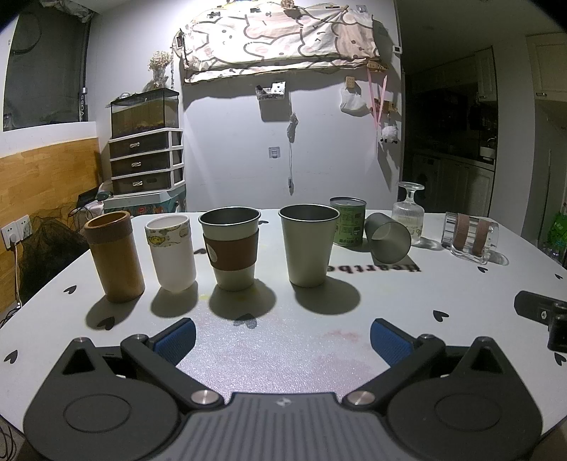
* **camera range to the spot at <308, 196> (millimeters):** 1329
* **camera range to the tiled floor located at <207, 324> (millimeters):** No tiled floor in this image
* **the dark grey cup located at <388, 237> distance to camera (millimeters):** 425
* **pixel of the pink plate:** Not visible
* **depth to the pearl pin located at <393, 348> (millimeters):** No pearl pin in view
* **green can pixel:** <348, 222>
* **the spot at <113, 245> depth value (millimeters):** 304
